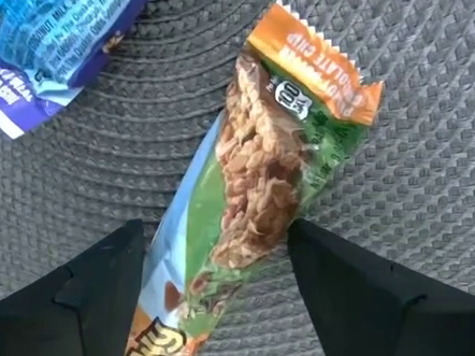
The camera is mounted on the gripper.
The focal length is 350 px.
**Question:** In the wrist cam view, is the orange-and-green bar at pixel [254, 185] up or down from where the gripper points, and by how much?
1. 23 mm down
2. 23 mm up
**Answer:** 2. 23 mm up

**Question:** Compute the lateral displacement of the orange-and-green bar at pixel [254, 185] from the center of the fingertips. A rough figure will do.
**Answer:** 5 mm to the right

